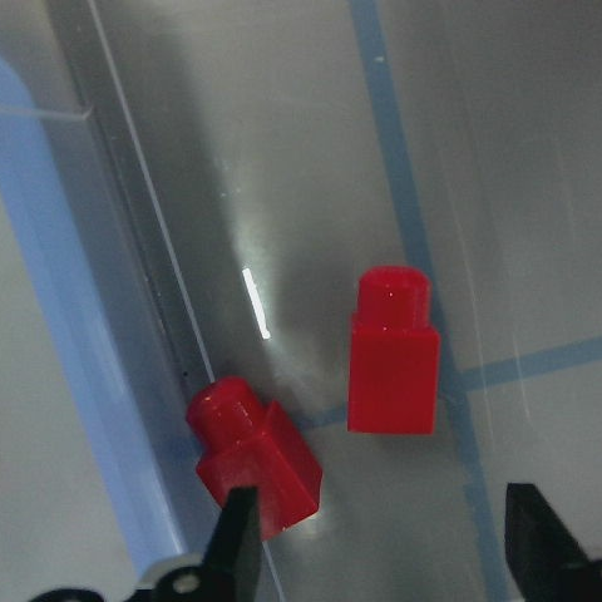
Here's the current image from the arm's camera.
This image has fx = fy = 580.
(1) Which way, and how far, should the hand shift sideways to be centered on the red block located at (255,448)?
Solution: For the red block located at (255,448): 4.2 centimeters to the left.
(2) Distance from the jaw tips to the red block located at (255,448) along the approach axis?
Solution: Approximately 5.2 centimeters.
